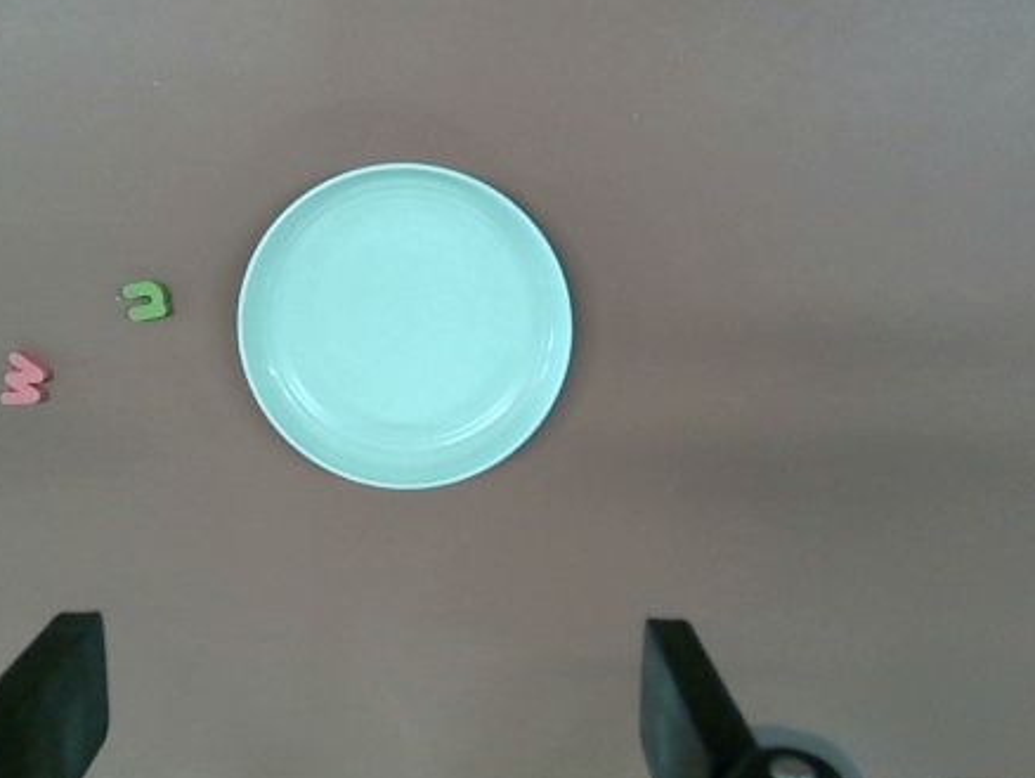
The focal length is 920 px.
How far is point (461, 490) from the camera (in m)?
0.589
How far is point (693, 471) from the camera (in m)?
0.582
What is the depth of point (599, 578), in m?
0.600
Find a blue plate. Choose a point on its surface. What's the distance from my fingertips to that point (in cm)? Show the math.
Where the fingertips would meet: pixel (382, 639), depth ≈ 16.4 cm
Blue plate: pixel (402, 303), depth ≈ 55.9 cm
Ahead = object depth − fingertip depth = 55.9 − 16.4 = 39.5 cm
Right of the fingertips ≈ -1.4 cm
Down from the fingertips ≈ -6.1 cm
Straight-line distance = √(ahead² + right² + down²) = √(39.5² + (-1.4)² + (-6.1)²) = 40.0 cm
